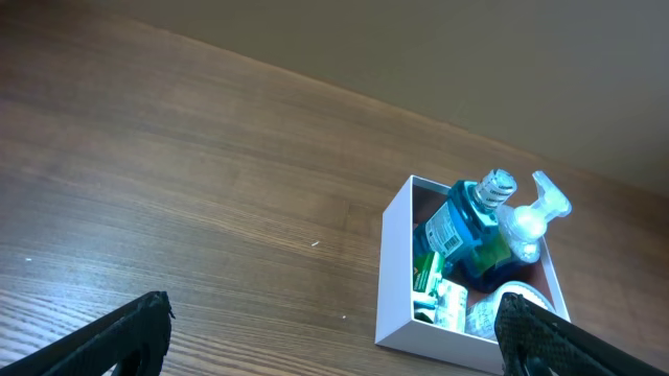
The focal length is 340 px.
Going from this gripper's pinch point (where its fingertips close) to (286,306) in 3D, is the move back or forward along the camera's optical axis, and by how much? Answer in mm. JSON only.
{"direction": "forward", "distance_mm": 285}

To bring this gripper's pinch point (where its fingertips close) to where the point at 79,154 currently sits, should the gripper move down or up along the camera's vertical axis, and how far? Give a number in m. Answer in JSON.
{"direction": "up", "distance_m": 0.078}

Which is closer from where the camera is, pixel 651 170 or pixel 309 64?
pixel 309 64

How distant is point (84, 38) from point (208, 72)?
0.20 metres

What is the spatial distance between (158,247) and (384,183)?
332mm

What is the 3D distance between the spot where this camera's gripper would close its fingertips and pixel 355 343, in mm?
316

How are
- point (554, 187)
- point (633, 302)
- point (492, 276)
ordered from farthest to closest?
point (633, 302) > point (492, 276) > point (554, 187)

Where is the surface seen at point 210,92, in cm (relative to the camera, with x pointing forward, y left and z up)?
(55.8, 20.6, 16.0)

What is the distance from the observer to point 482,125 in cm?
70.0

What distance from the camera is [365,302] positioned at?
411mm

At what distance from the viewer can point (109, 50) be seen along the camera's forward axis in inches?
21.59

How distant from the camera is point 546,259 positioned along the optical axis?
42.0 centimetres

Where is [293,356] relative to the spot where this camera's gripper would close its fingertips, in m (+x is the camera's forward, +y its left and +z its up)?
(0.255, 0.043, -0.140)

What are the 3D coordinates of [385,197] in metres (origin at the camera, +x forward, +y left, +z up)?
(0.527, -0.077, -0.014)

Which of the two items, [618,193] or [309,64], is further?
[618,193]

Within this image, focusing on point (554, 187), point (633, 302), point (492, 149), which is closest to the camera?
point (554, 187)

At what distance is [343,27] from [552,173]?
0.52 m

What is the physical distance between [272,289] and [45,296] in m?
0.21

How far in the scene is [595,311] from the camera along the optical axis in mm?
511

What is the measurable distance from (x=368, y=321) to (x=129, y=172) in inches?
13.67

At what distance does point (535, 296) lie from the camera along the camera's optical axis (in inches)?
15.28

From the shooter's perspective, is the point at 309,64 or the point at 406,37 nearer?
the point at 406,37

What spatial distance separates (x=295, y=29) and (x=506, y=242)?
0.48 metres

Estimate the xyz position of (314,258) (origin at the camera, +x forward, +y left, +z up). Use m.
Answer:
(0.427, 0.026, -0.087)

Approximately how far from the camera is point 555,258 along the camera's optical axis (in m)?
0.56

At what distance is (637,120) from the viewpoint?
64.3 cm

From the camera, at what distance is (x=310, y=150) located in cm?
54.3
